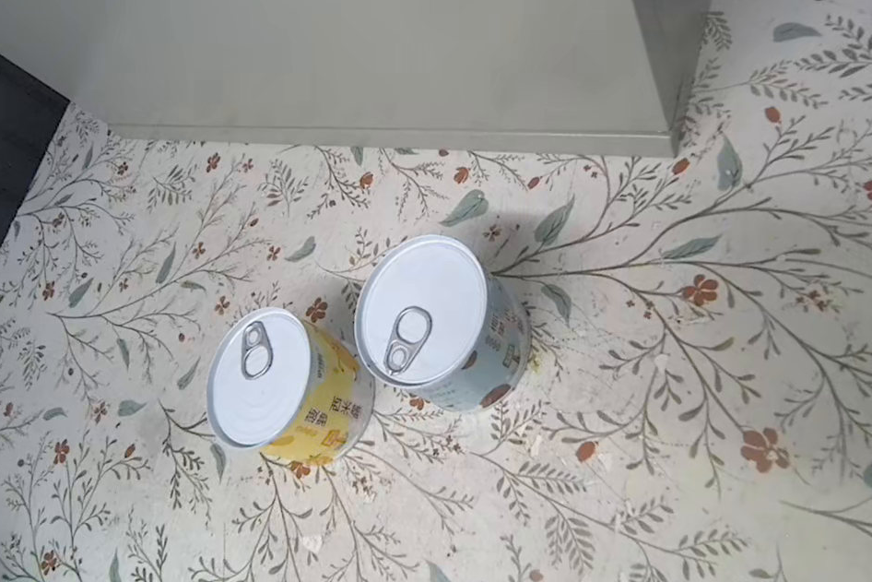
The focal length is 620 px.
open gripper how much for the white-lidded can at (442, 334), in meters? Approximately 0.091 m
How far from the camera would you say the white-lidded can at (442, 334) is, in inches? Approximately 11.7 in
